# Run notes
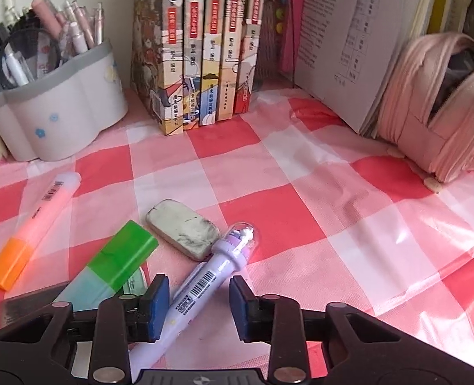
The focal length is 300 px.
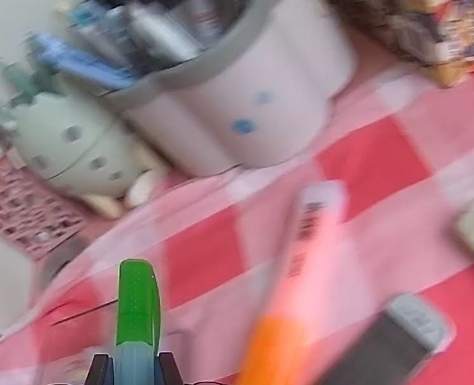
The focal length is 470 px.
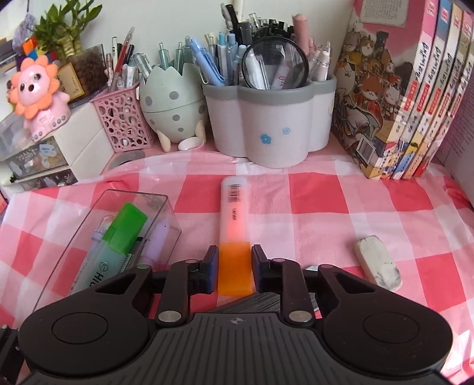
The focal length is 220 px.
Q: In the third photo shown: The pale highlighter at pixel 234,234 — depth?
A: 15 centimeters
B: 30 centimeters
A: A
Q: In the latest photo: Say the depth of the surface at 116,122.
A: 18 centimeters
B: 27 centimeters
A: B
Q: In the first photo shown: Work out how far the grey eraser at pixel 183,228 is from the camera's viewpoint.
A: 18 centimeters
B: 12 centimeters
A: A
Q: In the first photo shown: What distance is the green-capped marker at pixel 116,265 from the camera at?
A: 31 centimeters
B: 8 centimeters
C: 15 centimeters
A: C
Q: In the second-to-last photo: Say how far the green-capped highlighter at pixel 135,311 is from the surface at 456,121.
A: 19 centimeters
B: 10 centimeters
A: A
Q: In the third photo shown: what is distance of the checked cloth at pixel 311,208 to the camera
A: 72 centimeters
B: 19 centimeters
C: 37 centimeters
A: B
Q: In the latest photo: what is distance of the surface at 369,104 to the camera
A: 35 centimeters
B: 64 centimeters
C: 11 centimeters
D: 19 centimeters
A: D
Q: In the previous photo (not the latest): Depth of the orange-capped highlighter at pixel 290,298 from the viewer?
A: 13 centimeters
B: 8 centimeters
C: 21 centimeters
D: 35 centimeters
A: C
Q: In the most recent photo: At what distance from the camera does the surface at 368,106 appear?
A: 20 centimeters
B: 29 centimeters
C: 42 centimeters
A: A
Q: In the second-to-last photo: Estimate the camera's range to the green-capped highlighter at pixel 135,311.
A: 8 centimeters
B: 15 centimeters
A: B
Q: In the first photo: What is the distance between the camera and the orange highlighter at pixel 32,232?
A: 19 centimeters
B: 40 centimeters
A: A
